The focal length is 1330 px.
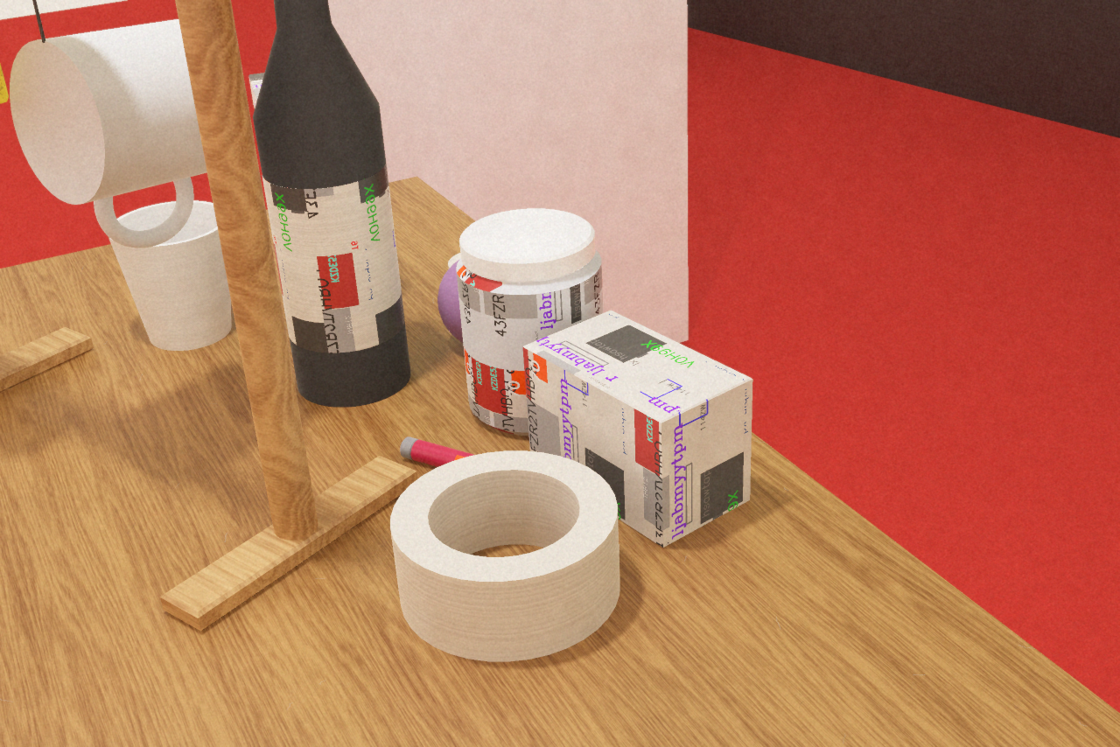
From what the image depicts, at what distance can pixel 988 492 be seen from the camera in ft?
6.240

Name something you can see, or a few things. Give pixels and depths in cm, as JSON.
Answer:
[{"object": "box", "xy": [643, 422], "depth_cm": 68.7}]

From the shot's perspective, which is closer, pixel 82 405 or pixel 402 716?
pixel 402 716

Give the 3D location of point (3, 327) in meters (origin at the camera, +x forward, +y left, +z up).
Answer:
(0.993, 0.414, 0.034)

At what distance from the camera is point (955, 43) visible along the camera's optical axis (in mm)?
3432

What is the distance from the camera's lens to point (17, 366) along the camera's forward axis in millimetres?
910

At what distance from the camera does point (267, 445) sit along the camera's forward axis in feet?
2.257

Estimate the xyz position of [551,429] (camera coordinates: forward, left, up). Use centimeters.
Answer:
(76.1, 0.5, -3.2)

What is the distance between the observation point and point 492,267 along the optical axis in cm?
76.8

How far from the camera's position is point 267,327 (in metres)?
0.656

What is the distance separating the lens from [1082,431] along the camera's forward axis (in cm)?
203.1

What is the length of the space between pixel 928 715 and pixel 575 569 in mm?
172

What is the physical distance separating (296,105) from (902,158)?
2536mm

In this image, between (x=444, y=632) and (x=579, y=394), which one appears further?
(x=579, y=394)

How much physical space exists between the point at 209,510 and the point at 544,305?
22.6cm

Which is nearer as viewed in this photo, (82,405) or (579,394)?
(579,394)

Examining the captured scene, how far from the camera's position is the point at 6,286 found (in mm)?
1059

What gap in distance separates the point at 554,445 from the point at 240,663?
21.6 centimetres
